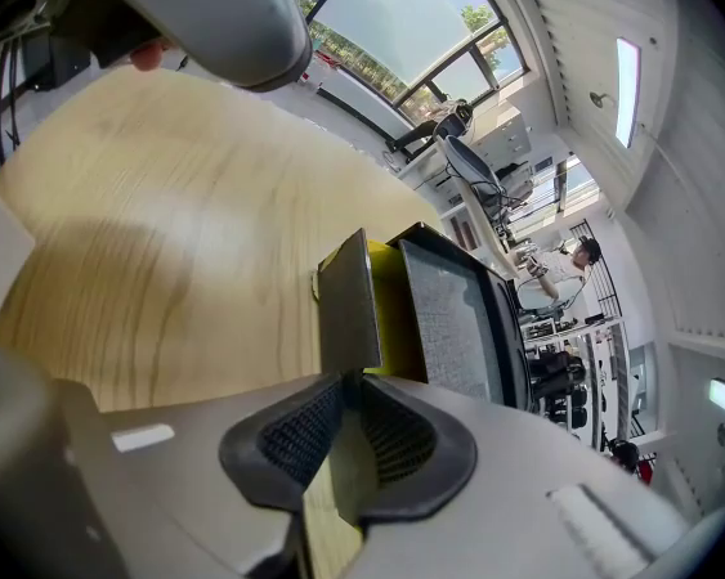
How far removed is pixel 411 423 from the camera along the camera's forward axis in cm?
7.3

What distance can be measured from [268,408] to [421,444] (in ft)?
0.21

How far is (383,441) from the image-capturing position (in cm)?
8.7

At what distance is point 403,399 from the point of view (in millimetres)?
84

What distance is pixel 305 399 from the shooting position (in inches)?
3.28

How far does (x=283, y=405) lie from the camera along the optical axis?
7.4 centimetres

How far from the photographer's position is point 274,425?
0.06m

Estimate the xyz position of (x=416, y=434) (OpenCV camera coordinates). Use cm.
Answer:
(2.2, 5.9, 6.9)

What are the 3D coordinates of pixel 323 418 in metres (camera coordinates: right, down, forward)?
(-0.020, 0.069, 0.093)

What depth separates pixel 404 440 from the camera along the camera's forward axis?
2.92 inches

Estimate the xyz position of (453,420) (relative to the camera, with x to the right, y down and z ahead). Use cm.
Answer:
(3.6, 5.1, 6.5)

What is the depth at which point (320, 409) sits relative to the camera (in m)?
0.09

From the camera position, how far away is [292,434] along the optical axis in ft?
0.23
